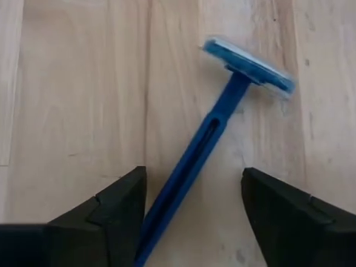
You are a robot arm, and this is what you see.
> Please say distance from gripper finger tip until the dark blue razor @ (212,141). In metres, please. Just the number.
0.018
